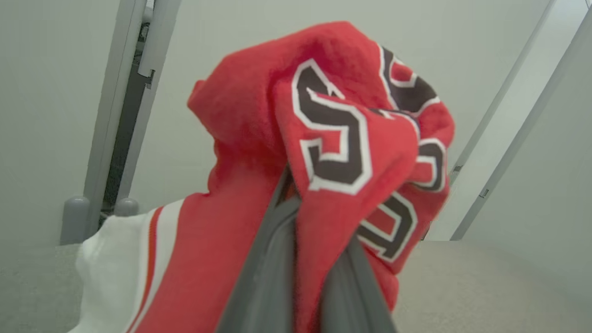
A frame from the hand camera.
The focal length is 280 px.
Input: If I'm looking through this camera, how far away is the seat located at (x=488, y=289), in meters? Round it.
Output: 0.51 meters.
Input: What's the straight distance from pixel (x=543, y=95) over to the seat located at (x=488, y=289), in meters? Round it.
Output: 0.65 meters.
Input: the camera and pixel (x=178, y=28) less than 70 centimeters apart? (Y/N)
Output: Y.
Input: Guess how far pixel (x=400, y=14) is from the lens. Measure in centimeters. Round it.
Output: 61 centimeters.
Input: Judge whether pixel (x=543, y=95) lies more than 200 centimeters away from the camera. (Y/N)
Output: N.
